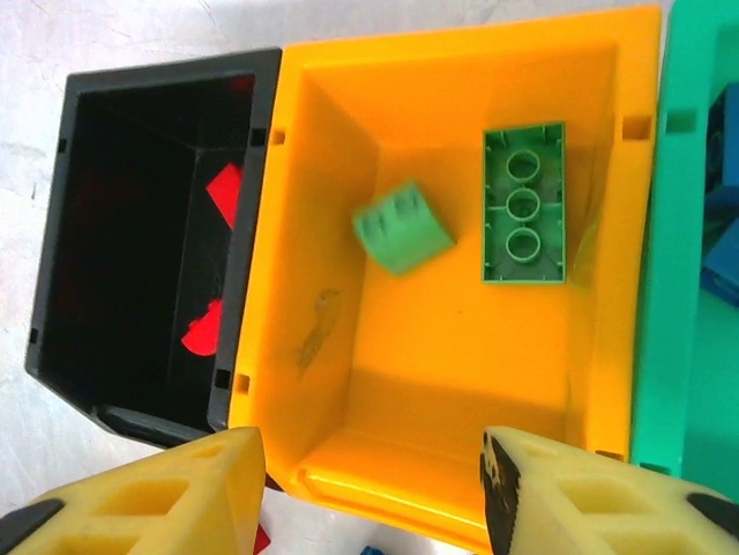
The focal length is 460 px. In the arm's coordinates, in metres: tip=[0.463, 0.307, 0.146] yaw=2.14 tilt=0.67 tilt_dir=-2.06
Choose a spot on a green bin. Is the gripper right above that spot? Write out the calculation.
Green bin: pixel (676, 290)
Going straight down, the gripper lands at: (467, 382)
Gap right in the picture ≈ 0.065 m
Gap up in the picture ≈ 0.033 m
Picture right, in the arm's axes = (cos(yaw), sin(yaw)) = (cos(2.14), sin(2.14)) = (-0.539, 0.842)
Picture up, in the arm's axes = (-sin(yaw), cos(yaw)) = (-0.842, -0.539)
Move = gap right * picture right + gap up * picture up = 0.065 * (-0.539, 0.842) + 0.033 * (-0.842, -0.539) = (-0.063, 0.037) m
Target = tip + move = (0.463, 0.307) + (-0.063, 0.037) = (0.400, 0.344) m
Length of the move = sqrt((-0.063)^2 + 0.037^2) = 0.073 m
Lined up (within 0.02 m)? 0.073 >= 0.02, so no
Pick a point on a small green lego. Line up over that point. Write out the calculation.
Small green lego: pixel (403, 227)
Going straight down, the gripper lands at: (467, 382)
Gap right in the picture ≈ -0.019 m
Gap up in the picture ≈ 0.067 m
Picture right, in the arm's axes = (cos(yaw), sin(yaw)) = (cos(2.14), sin(2.14)) = (-0.539, 0.842)
Picture up, in the arm's axes = (-sin(yaw), cos(yaw)) = (-0.842, -0.539)
Move = gap right * picture right + gap up * picture up = -0.019 * (-0.539, 0.842) + 0.067 * (-0.842, -0.539) = (-0.046, -0.052) m
Target = tip + move = (0.463, 0.307) + (-0.046, -0.052) = (0.417, 0.255) m
Length of the move = sqrt((-0.046)^2 + (-0.052)^2) = 0.069 m
Lined up to begin with (within 0.02 m)? 0.069 >= 0.02, so no
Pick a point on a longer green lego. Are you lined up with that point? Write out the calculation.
Longer green lego: pixel (522, 205)
Going straight down, the gripper lands at: (467, 382)
Gap right in the picture ≈ 0.028 m
Gap up in the picture ≈ 0.073 m
Picture right, in the arm's axes = (cos(yaw), sin(yaw)) = (cos(2.14), sin(2.14)) = (-0.539, 0.842)
Picture up, in the arm's axes = (-sin(yaw), cos(yaw)) = (-0.842, -0.539)
Move = gap right * picture right + gap up * picture up = 0.028 * (-0.539, 0.842) + 0.073 * (-0.842, -0.539) = (-0.077, -0.016) m
Target = tip + move = (0.463, 0.307) + (-0.077, -0.016) = (0.386, 0.291) m
Length of the move = sqrt((-0.077)^2 + (-0.016)^2) = 0.079 m
Lined up (within 0.02 m)? 0.079 >= 0.02, so no
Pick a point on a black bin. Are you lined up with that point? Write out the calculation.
Black bin: pixel (234, 283)
Going straight down, the gripper lands at: (467, 382)
Gap right in the picture ≈ -0.070 m
Gap up in the picture ≈ 0.043 m
Picture right, in the arm's axes = (cos(yaw), sin(yaw)) = (cos(2.14), sin(2.14)) = (-0.539, 0.842)
Picture up, in the arm's axes = (-sin(yaw), cos(yaw)) = (-0.842, -0.539)
Move = gap right * picture right + gap up * picture up = -0.070 * (-0.539, 0.842) + 0.043 * (-0.842, -0.539) = (0.002, -0.082) m
Target = tip + move = (0.463, 0.307) + (0.002, -0.082) = (0.465, 0.225) m
Length of the move = sqrt(0.002^2 + (-0.082)^2) = 0.082 m
Lined up (within 0.02 m)? 0.082 >= 0.02, so no
